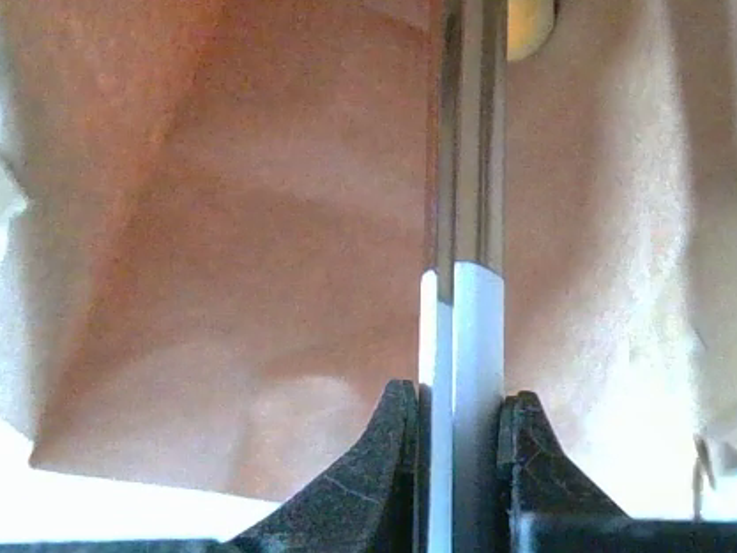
Estimate the camera's range to the thin white-and-grey strip at [462, 154]. Answer in inches. Number only.
Answer:
5.3
Estimate the camera's range to the spot at [377, 131]. Answer in inches. Number only.
Answer:
11.2
Estimate the camera's range to the spot at [347, 175]. Answer in inches. Number only.
Answer:
10.8
Estimate the camera's range to the spot at [135, 451]. Answer in inches. Number only.
Answer:
8.5
